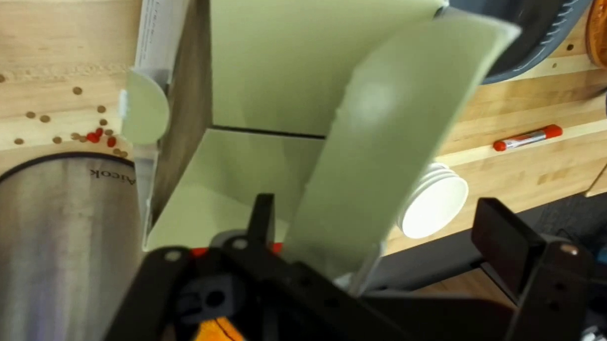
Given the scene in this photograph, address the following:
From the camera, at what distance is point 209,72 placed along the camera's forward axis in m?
0.145

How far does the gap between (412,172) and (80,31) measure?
249 mm

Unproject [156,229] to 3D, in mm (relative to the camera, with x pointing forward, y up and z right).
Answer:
(185, -30, -74)

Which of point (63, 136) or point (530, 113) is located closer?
point (63, 136)

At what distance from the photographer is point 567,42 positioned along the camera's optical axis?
18.71 inches

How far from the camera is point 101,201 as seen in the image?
280mm

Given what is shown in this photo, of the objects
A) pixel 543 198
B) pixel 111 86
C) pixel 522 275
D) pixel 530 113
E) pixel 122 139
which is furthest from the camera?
pixel 543 198

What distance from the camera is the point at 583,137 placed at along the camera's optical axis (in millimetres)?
648

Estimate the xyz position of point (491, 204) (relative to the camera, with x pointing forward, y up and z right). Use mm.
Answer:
(146, -14, 76)

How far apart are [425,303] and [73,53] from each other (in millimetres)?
277

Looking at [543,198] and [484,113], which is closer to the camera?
[484,113]

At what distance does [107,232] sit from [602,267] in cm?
27.8

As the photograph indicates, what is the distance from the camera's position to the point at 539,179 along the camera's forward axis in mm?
675

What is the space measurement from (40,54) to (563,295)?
0.309m

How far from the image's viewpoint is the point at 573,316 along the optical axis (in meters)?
0.080

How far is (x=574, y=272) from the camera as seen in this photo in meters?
0.100

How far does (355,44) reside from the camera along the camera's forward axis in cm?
14.6

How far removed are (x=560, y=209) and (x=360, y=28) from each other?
373.3 centimetres

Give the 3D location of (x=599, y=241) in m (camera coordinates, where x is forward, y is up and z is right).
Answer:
(3.975, -0.789, 3.256)

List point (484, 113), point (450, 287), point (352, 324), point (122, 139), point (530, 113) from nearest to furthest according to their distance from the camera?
point (352, 324), point (122, 139), point (484, 113), point (530, 113), point (450, 287)

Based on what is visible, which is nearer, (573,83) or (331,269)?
(331,269)

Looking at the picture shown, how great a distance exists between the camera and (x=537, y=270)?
96mm

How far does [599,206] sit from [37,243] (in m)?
4.442
